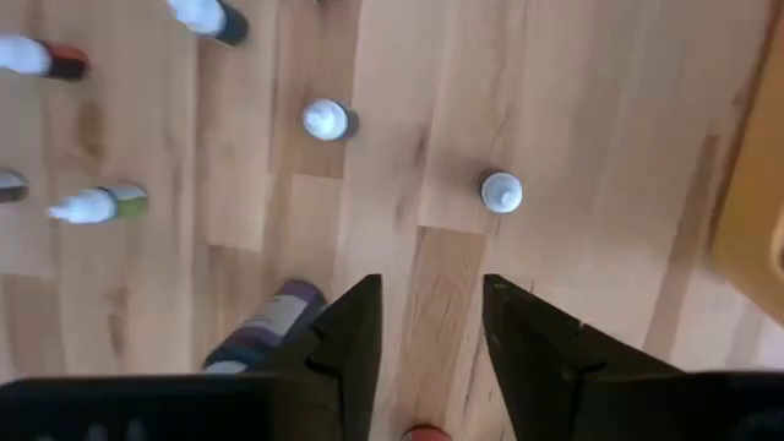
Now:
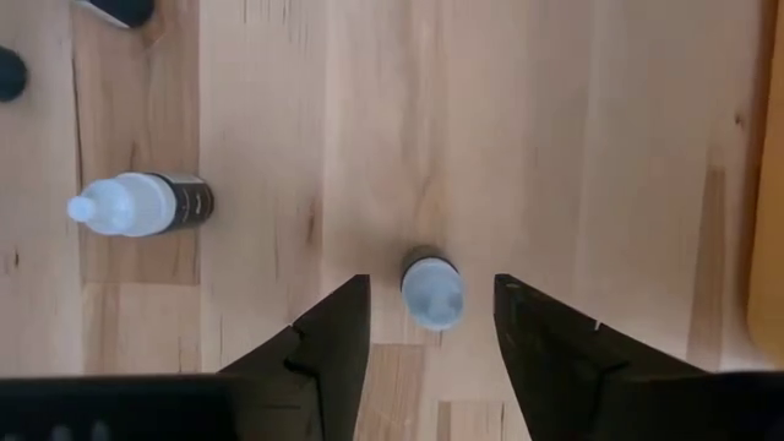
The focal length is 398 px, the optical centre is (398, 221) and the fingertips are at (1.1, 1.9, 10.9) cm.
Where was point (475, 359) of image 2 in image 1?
[519, 246]
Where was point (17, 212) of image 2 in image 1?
[233, 119]
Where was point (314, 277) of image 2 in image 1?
[418, 184]
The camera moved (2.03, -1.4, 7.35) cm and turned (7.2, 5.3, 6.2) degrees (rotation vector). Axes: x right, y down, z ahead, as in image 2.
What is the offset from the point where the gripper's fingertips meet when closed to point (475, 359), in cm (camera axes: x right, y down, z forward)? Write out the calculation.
Same point in image 1: (519, 246)
Lens distortion: small
Corrected for the turn = (519, 246) rotated by (-7.2, -5.3, -6.2) degrees = (486, 284)
Shift in y = 284 − 359 = -75 px
Pixels from centre = 284 − 221 = 63 px
Depth = (focal length × move down − pixels from centre × move ahead) ÷ shift = (398 × (-1.4) − 63 × 7.35) ÷ (-75) = (-557.2 − 463.05) ÷ (-75) = -1020.25 ÷ (-75) = 13.6 cm
Right of the camera = (x − centre x) × depth ÷ focal length = (475 − 398) × 13.6 ÷ 398 = 2.6 cm
Down from the camera = (y − centre y) × depth ÷ focal length = (359 − 221) × 13.6 ÷ 398 = 4.7 cm
From the fingertips = (right, down, depth) − fingertips = (2.6, 4.7, 13.6) − (1.1, 1.9, 10.9) = (1.5, 2.8, 2.7) cm
If I closed now, would that point be between the fingertips? no
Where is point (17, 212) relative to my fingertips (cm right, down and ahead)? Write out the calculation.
Same point in image 1: (233, 119)
Lens distortion: small
Corrected for the turn = (233, 119) rotated by (-7.2, -5.3, -6.2) degrees = (184, 188)
Shift in x = 184 − 17 = 167 px
Pixels from centre = 184 − 398 = -214 px
Depth = (focal length × move right − pixels from centre × move ahead) ÷ shift = (398 × 2.03 − (-214) × 7.35) ÷ 167 = (807.94 − (-1572.9)) ÷ 167 = 2380.84 ÷ 167 = 14.3 cm
Right of the camera ≈ -13.9 cm
Down from the camera ≈ -0.3 cm
From the fingertips = (right, down, depth) − fingertips = (-13.9, -0.3, 14.3) − (1.1, 1.9, 10.9) = (-15.0, -2.2, 3.4) cm
If I closed now, would that point be between the fingertips? no
